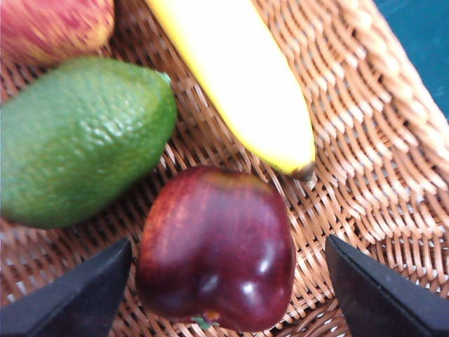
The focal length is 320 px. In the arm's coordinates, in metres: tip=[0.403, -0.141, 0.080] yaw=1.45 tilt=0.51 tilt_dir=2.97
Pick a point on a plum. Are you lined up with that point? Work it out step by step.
Plum: pixel (217, 249)
Spot straight below the gripper: (232, 245)
Gap right in the image ≈ -0.005 m
Gap up in the image ≈ 0.000 m
Image right, in the arm's axes = (cos(yaw), sin(yaw)) = (cos(1.45), sin(1.45)) = (0.121, 0.993)
Image up, in the arm's axes = (-sin(yaw), cos(yaw)) = (-0.993, 0.121)
Move = gap right · image right + gap up · image up = -0.005 · (0.121, 0.993) + 0.000 · (-0.993, 0.121) = (-0.001, -0.005) m
Target = tip + move = (0.403, -0.141) + (-0.001, -0.005) = (0.402, -0.146) m
Distance to move = √((-0.001)² + (-0.005)²) = 0.005 m
Lined up (within 0.02 m)? 0.005 < 0.02, so yes
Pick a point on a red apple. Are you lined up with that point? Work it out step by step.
Red apple: pixel (49, 24)
Spot straight below the gripper: (232, 245)
Gap right in the image ≈ -0.067 m
Gap up in the image ≈ 0.082 m
Image right, in the arm's axes = (cos(yaw), sin(yaw)) = (cos(1.45), sin(1.45)) = (0.121, 0.993)
Image up, in the arm's axes = (-sin(yaw), cos(yaw)) = (-0.993, 0.121)
Move = gap right · image right + gap up · image up = -0.067 · (0.121, 0.993) + 0.082 · (-0.993, 0.121) = (-0.090, -0.057) m
Target = tip + move = (0.403, -0.141) + (-0.090, -0.057) = (0.313, -0.198) m
Distance to move = √((-0.090)² + (-0.057)²) = 0.107 m
Lined up (within 0.02 m)? 0.107 ≥ 0.02, so no
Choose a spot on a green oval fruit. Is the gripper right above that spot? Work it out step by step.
Green oval fruit: pixel (77, 140)
Spot straight below the gripper: (232, 245)
Gap right in the image ≈ -0.055 m
Gap up in the image ≈ 0.038 m
Image right, in the arm's axes = (cos(yaw), sin(yaw)) = (cos(1.45), sin(1.45)) = (0.121, 0.993)
Image up, in the arm's axes = (-sin(yaw), cos(yaw)) = (-0.993, 0.121)
Move = gap right · image right + gap up · image up = -0.055 · (0.121, 0.993) + 0.038 · (-0.993, 0.121) = (-0.044, -0.050) m
Target = tip + move = (0.403, -0.141) + (-0.044, -0.050) = (0.359, -0.191) m
Distance to move = √((-0.044)² + (-0.050)²) = 0.067 m
Lined up (within 0.02 m)? 0.067 ≥ 0.02, so no
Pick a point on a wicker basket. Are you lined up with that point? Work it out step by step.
Wicker basket: pixel (379, 161)
Spot straight below the gripper: (232, 245)
Gap right in the image ≈ 0.065 m
Gap up in the image ≈ 0.035 m
Image right, in the arm's axes = (cos(yaw), sin(yaw)) = (cos(1.45), sin(1.45)) = (0.121, 0.993)
Image up, in the arm's axes = (-sin(yaw), cos(yaw)) = (-0.993, 0.121)
Move = gap right · image right + gap up · image up = 0.065 · (0.121, 0.993) + 0.035 · (-0.993, 0.121) = (-0.027, 0.069) m
Target = tip + move = (0.403, -0.141) + (-0.027, 0.069) = (0.376, -0.072) m
Distance to move = √((-0.027)² + 0.069²) = 0.074 m
Lined up (within 0.02 m)? 0.074 ≥ 0.02, so no
